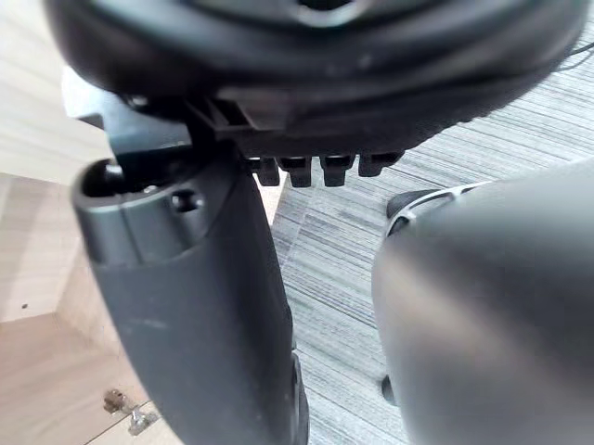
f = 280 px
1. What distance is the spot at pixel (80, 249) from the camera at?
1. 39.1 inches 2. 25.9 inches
2. 25.9 inches
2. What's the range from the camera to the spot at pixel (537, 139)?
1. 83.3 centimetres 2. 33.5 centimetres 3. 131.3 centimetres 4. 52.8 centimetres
4. 52.8 centimetres
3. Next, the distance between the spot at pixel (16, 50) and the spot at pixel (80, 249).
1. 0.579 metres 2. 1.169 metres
1. 0.579 metres
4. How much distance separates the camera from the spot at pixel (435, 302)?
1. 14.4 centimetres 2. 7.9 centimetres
1. 14.4 centimetres
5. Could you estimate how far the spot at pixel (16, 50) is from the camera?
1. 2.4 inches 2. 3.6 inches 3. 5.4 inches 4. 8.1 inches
4. 8.1 inches
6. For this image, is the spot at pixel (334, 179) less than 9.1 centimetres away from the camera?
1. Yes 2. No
2. No
